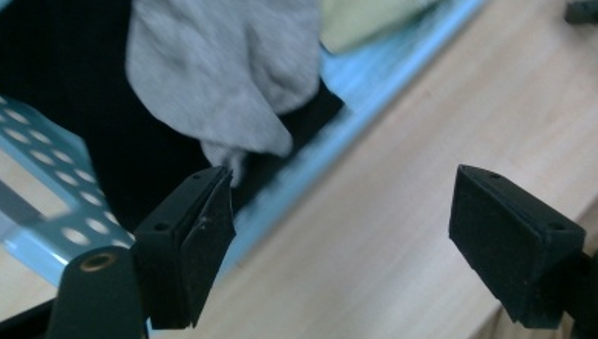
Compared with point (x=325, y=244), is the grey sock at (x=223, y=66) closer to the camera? Yep
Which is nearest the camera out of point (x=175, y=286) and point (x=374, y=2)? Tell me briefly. Point (x=175, y=286), it seems.
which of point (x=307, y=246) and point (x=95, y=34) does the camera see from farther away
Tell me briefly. Point (x=307, y=246), I'd say.
